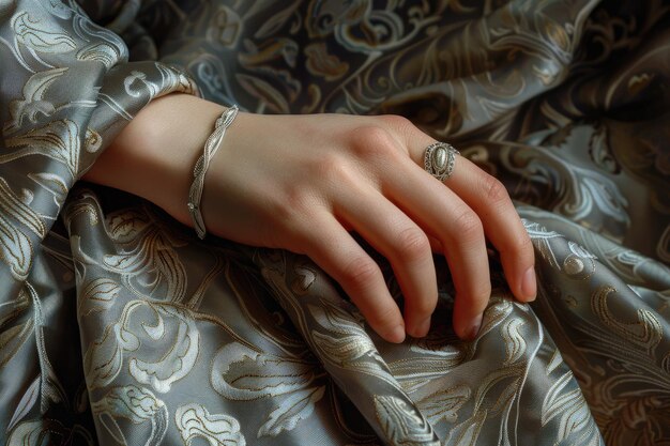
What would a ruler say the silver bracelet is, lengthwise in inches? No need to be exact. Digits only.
2
